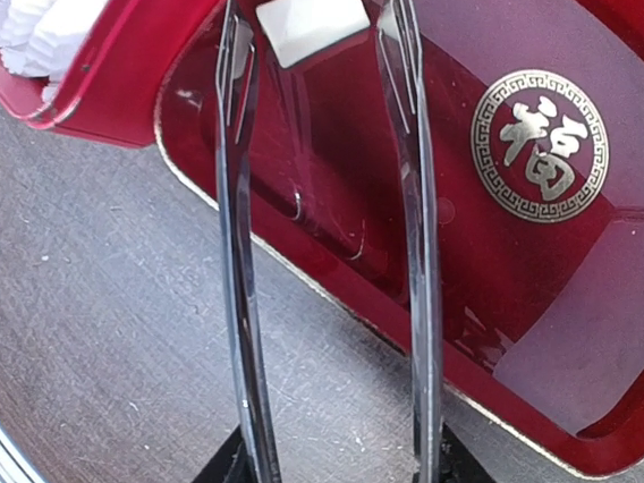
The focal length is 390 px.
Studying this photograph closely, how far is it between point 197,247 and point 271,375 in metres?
0.057

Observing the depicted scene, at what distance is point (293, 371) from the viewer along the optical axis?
0.467ft

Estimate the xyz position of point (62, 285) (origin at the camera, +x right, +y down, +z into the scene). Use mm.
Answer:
(-128, 22, 160)

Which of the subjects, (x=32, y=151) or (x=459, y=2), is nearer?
(x=459, y=2)

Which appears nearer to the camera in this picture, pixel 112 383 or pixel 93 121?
pixel 93 121

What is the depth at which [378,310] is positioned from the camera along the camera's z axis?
0.122 m

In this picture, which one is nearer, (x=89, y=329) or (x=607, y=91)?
(x=607, y=91)

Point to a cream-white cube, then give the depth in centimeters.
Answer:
(314, 18), 11.3 centimeters

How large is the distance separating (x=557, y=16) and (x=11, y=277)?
29.2cm

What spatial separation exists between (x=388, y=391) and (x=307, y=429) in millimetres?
37

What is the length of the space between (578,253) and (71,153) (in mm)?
219

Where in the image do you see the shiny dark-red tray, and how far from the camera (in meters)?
[535,303], 0.123 meters

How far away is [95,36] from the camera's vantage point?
83 millimetres

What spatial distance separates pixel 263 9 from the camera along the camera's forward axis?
0.114m

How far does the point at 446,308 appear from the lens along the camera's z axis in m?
0.129

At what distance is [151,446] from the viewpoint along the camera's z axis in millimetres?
159

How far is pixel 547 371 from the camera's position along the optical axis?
12.4 centimetres

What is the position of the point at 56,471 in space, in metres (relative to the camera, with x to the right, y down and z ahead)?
(-0.174, 0.150, 0.178)

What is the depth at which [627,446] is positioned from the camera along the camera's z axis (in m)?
0.109
